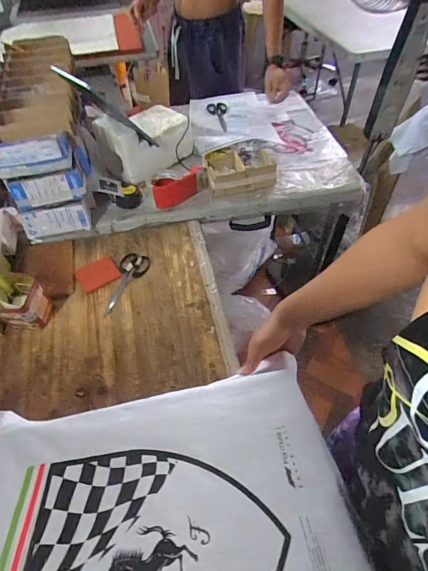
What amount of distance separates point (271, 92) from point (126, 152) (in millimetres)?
693

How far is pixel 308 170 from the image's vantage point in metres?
1.11

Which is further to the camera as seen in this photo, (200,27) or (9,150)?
(200,27)

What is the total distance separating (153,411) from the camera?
515mm

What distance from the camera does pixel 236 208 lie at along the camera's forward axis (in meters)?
1.02

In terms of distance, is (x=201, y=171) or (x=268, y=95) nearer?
(x=201, y=171)

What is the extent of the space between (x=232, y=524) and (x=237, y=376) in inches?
8.10

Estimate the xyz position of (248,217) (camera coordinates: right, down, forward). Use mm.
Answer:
(100, -197, 1070)

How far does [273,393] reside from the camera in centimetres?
53.0

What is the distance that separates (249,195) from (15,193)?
22.92 inches

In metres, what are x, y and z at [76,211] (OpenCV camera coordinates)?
(-0.337, -0.178, 0.880)

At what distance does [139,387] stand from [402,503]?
47.8 cm

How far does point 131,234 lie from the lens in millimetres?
964

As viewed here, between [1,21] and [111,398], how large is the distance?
6.848 ft

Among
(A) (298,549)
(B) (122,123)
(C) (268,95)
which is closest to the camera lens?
(A) (298,549)

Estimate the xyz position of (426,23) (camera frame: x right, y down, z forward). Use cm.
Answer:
(53.9, -66.6, 97.7)

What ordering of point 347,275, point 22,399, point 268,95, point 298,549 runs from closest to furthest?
1. point 298,549
2. point 347,275
3. point 22,399
4. point 268,95

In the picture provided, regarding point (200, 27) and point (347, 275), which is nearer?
point (347, 275)

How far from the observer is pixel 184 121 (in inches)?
42.01

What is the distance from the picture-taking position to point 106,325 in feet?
2.54

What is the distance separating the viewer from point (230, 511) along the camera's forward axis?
437mm

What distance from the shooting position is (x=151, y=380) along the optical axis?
2.287ft

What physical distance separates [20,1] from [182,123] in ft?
4.41
